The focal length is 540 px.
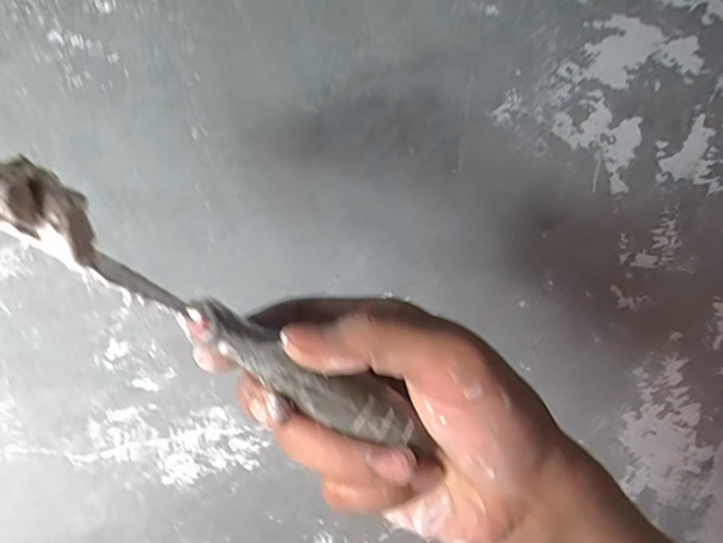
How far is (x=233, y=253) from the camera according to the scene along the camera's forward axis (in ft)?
1.147

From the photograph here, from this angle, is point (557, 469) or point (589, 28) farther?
point (589, 28)

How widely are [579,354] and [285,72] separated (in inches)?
12.26

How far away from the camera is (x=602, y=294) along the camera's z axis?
424mm

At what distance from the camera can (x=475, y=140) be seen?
0.354 meters

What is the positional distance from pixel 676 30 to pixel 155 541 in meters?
0.521

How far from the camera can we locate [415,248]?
0.376 m

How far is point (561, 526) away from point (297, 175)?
234mm

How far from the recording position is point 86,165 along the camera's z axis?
1.030 feet

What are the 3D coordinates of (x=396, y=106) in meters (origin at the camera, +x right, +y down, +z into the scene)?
(0.022, -0.103, 0.339)

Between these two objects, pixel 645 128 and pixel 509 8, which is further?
pixel 645 128

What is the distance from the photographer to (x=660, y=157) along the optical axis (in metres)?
0.391

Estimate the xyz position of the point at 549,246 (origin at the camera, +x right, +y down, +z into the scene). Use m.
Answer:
(0.138, -0.019, 0.397)

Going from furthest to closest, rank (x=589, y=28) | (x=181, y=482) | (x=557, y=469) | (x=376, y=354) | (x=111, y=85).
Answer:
1. (x=181, y=482)
2. (x=589, y=28)
3. (x=111, y=85)
4. (x=557, y=469)
5. (x=376, y=354)

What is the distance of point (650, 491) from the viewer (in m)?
0.518

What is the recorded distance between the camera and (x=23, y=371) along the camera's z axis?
0.348 m

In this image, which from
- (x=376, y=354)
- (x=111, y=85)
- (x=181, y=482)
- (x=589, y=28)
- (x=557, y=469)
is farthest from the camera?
(x=181, y=482)

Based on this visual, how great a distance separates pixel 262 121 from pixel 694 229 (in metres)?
0.335

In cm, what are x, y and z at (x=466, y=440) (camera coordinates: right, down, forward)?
(3.8, 6.2, 19.8)

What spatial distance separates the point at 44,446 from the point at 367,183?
0.930 feet

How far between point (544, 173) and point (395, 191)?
10.7 cm

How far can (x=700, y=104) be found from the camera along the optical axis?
38.3 cm

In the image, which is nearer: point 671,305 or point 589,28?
point 589,28
